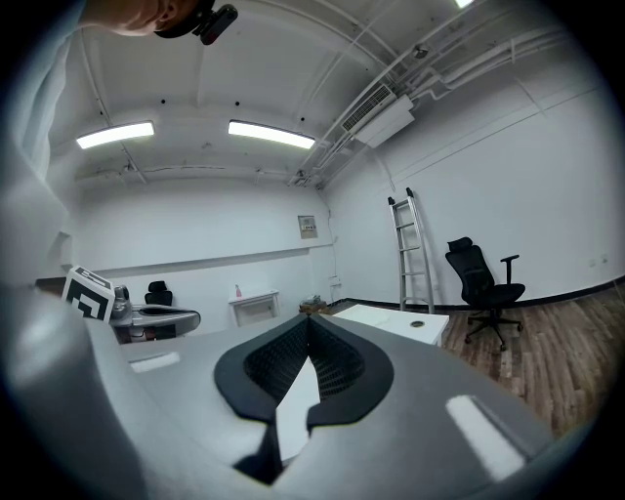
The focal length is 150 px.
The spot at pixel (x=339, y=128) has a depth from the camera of 199cm.
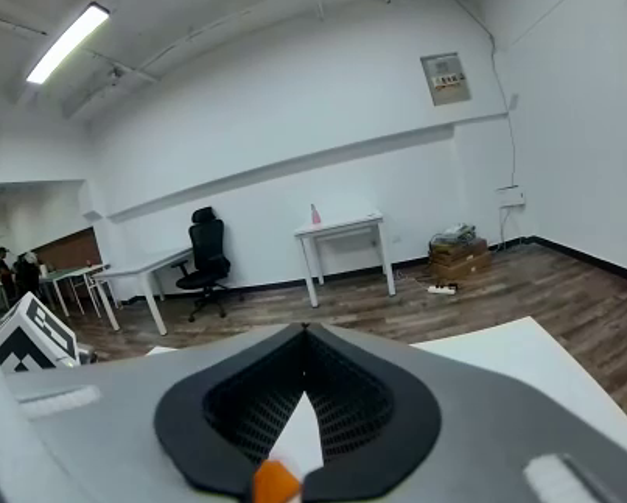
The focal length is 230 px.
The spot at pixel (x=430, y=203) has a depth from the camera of 201cm.
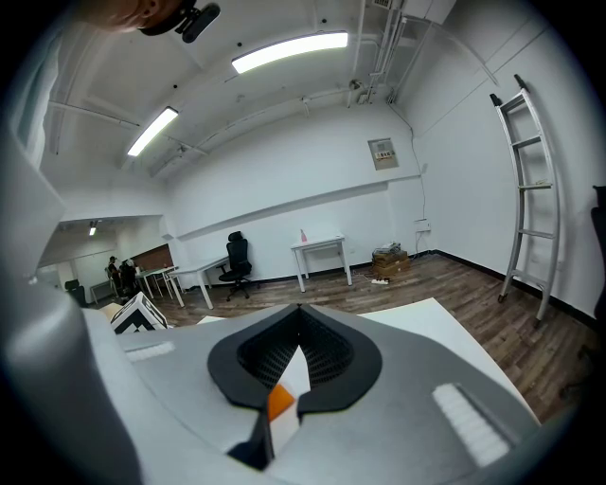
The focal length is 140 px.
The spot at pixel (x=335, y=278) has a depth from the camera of 207cm.
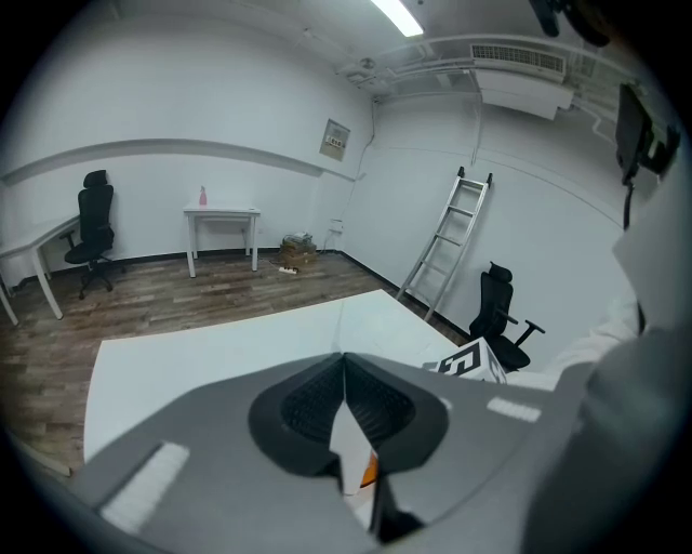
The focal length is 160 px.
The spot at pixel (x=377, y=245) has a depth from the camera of 228cm.
